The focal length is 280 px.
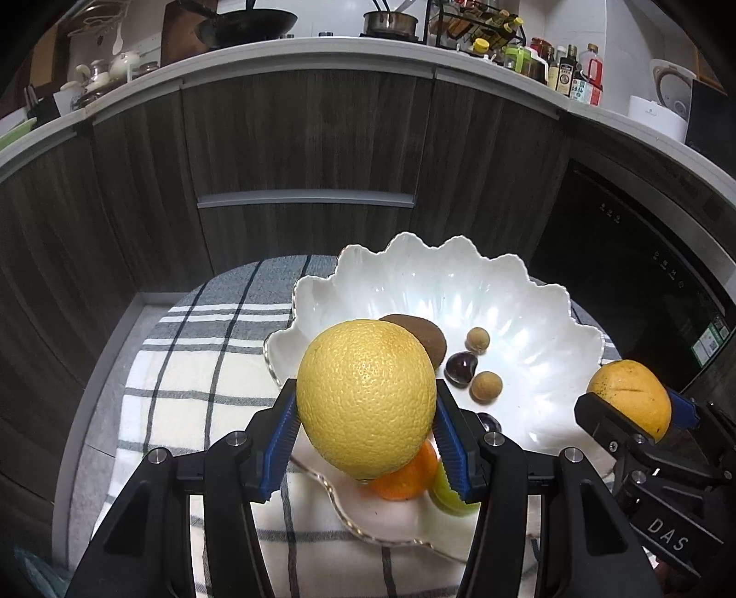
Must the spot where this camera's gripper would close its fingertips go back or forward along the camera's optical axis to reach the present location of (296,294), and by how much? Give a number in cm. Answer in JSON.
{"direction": "forward", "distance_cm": 8.0}

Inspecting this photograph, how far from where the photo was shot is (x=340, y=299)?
0.805 feet

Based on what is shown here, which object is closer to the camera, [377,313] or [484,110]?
[377,313]

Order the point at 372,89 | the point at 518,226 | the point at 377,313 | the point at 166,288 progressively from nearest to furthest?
the point at 377,313 < the point at 372,89 < the point at 518,226 < the point at 166,288

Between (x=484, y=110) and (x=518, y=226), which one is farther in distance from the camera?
(x=518, y=226)

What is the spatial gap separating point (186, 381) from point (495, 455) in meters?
0.25

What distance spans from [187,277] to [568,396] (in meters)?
1.00

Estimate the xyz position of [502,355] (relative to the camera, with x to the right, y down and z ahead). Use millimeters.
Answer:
(138, 43, 258)

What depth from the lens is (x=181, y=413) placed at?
0.19m

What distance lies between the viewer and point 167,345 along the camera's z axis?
24.0cm

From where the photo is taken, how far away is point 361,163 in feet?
1.99

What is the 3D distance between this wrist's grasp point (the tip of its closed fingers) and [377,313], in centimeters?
14.1

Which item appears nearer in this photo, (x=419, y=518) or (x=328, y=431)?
(x=328, y=431)

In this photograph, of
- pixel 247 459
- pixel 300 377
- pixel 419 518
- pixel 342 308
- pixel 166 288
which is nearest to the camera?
pixel 247 459

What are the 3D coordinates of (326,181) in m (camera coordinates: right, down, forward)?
(-0.094, -0.323, 0.639)

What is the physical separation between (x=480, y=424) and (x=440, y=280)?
21.8 cm

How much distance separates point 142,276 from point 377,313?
968 mm

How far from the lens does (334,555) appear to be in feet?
0.44

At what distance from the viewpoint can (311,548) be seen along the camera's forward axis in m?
0.14

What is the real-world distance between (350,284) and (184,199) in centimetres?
66.9

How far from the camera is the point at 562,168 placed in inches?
21.89

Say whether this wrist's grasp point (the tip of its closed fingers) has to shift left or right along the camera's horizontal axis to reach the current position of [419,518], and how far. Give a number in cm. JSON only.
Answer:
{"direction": "right", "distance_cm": 3.4}

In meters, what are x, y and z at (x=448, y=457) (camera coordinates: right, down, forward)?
(0.027, 0.047, 0.081)

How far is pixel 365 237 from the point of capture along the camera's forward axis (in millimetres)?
753

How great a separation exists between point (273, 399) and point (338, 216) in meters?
0.58

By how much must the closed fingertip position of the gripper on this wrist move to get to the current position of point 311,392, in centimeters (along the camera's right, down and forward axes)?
(-1.8, -0.7, -3.6)

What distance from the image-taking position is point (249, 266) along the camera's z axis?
340mm
